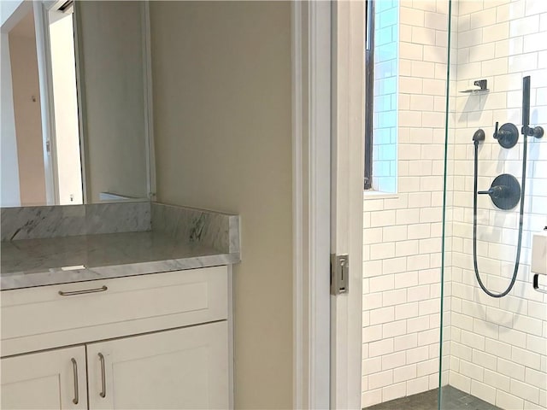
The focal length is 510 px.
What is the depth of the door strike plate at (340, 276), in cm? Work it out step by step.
Edges: (339, 254), (339, 294)
Physical span ≈ 9.2 cm
Span in pixels = 294 - 254 = 40 px
Depth = focal length * physical span / span in pixels = 510 * 9.2 / 40 = 117.3 cm
